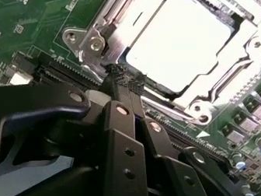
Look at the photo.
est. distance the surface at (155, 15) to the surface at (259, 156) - 12.3 centimeters
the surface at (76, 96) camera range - 11.4 centimeters
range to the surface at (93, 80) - 17.5 centimeters
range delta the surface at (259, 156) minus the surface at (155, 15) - 6.0 centimeters
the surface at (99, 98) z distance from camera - 13.3 centimeters
